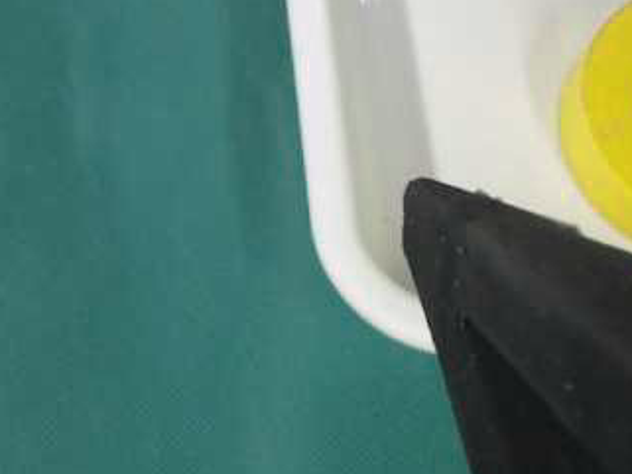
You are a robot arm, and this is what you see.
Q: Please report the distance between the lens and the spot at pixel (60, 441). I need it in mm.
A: 296mm
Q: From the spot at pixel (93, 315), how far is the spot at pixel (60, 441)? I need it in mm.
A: 32mm
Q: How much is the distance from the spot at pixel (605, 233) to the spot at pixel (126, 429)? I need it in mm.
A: 133mm
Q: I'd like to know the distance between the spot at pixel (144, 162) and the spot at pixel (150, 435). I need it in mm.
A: 71mm
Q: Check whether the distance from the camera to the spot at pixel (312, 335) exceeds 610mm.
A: no
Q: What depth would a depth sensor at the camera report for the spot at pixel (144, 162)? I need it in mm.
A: 327mm
